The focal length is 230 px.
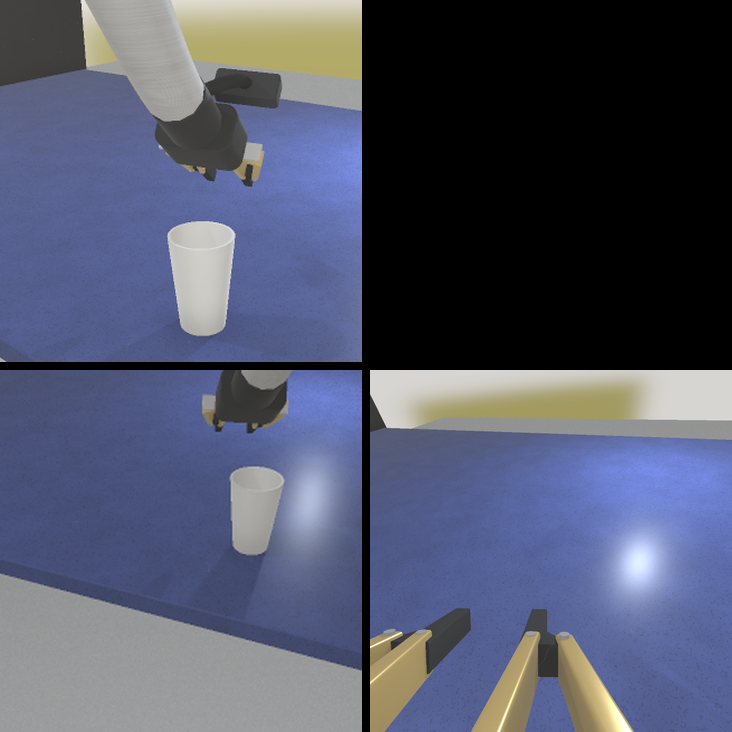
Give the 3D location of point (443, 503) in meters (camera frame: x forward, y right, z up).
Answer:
(0.502, -0.236, 0.103)

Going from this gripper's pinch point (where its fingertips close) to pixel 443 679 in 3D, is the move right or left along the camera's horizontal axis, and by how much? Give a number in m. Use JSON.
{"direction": "left", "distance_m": 0.074}

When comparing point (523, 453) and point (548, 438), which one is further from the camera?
point (548, 438)

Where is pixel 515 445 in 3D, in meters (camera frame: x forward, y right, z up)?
(0.785, -0.123, 0.363)

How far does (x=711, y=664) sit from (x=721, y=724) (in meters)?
0.05

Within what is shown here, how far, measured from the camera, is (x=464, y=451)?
77.2 centimetres

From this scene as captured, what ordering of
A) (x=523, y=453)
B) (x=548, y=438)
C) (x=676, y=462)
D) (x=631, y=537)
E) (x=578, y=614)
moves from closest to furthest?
(x=578, y=614), (x=631, y=537), (x=676, y=462), (x=523, y=453), (x=548, y=438)

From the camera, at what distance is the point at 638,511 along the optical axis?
0.42 meters

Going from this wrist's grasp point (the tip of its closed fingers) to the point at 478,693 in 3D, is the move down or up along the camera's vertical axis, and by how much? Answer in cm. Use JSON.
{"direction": "down", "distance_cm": 8.9}

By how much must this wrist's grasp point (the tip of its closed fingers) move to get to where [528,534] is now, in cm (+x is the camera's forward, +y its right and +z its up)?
(24.7, -0.6, 7.2)

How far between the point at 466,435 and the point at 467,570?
2.637ft

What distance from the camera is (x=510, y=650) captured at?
0.798ft

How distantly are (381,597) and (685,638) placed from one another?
381 millimetres

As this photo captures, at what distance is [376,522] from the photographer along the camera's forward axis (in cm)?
46.2

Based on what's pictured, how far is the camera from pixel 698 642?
0.23 meters

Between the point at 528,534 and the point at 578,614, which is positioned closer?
the point at 578,614

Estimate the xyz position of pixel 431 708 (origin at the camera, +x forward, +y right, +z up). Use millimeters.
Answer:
(207, -108, -144)

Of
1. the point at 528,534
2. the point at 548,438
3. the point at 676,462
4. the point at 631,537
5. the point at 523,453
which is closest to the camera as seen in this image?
the point at 631,537

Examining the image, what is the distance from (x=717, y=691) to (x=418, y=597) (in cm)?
34.7

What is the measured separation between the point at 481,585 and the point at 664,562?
0.848ft

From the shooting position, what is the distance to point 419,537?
41.2cm

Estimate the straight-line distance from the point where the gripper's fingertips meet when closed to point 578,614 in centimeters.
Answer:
14.2

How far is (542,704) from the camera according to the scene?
204 mm

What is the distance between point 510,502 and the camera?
0.48 meters

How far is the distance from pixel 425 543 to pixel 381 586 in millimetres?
98

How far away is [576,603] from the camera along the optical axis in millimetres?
281

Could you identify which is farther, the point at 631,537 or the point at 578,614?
the point at 631,537
